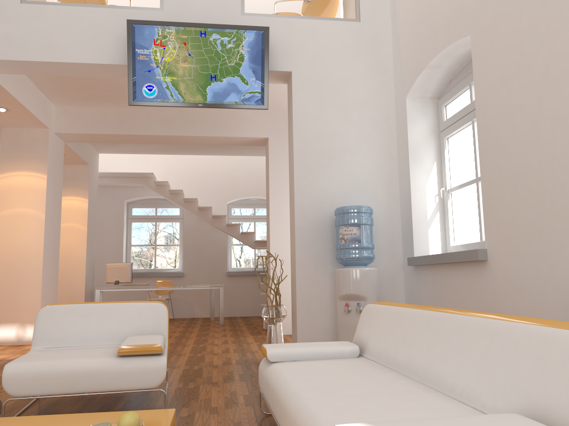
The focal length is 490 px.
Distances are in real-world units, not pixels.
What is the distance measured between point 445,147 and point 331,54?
1.57m

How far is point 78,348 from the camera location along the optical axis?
134 inches

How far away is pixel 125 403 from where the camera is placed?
130 inches

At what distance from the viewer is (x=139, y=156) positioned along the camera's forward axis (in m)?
11.2

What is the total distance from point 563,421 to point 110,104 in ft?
23.3

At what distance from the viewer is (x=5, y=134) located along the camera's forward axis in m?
6.91

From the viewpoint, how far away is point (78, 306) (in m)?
3.55

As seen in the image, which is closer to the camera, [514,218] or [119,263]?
[514,218]

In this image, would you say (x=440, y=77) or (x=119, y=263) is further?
(x=119, y=263)

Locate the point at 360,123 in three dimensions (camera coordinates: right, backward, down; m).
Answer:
(0.81, -5.24, -0.95)

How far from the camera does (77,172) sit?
30.0ft

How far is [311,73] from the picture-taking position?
17.2ft

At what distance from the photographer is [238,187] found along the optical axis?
11.5 m

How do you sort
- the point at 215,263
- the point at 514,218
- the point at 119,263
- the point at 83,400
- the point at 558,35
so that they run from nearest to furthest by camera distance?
the point at 558,35 < the point at 514,218 < the point at 83,400 < the point at 119,263 < the point at 215,263

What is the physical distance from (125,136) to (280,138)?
235cm

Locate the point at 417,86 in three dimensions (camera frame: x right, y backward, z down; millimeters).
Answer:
(1311, -4854, -1245)

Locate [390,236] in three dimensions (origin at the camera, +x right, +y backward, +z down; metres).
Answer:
(1.10, -5.11, 0.24)

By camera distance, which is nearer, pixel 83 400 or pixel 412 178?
pixel 83 400

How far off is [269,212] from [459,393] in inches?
230

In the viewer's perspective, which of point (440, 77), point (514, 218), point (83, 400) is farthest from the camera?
point (440, 77)

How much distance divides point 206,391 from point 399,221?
265cm

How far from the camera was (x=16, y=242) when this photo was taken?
6.74 meters

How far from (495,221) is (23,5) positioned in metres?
4.85
